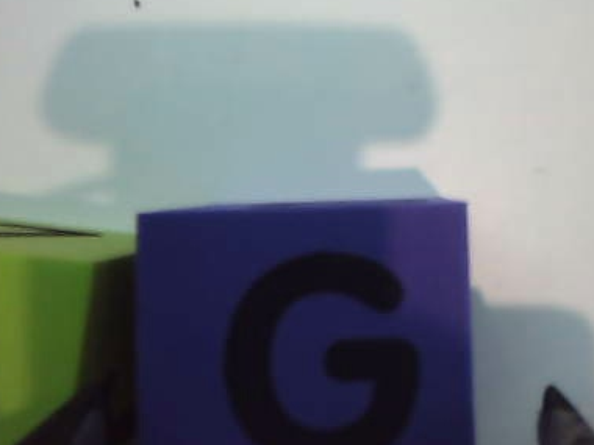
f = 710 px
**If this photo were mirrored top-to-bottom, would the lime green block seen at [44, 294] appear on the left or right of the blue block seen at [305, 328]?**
left

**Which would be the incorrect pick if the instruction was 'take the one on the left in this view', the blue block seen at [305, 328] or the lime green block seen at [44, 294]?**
the blue block

